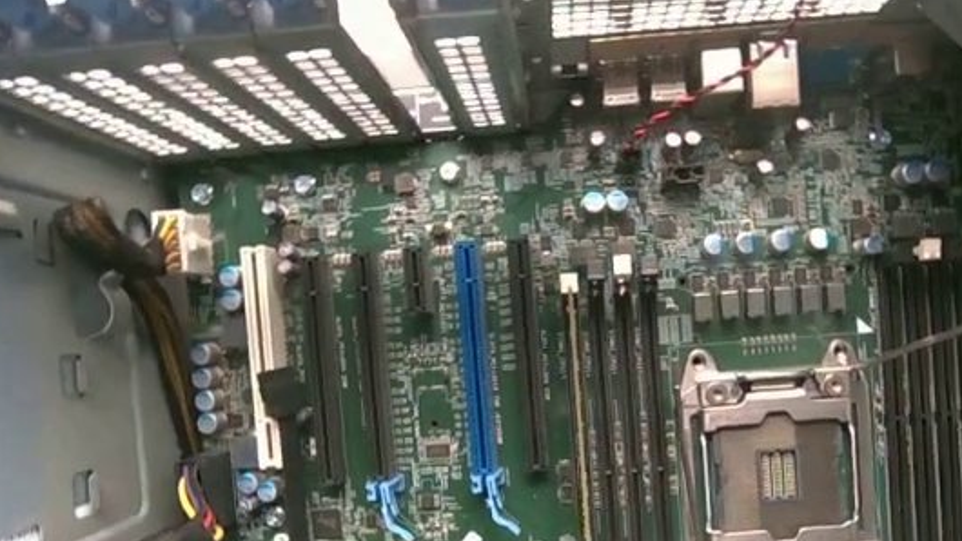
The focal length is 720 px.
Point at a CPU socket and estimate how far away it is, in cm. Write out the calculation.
Location: (775, 442)
Edges: (684, 479), (872, 464)
Apparent span = sqrt((872 - 684)^2 + (479 - 464)^2) = 189 px
Real span ≈ 7.5 cm
Distance = focal length * real span / apparent span = 720 * 7.5 / 189 = 28.6 cm
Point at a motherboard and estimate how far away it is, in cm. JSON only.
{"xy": [578, 333], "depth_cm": 28.3}
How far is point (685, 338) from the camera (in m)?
0.284
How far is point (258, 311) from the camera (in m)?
0.272
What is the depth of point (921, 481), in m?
0.281
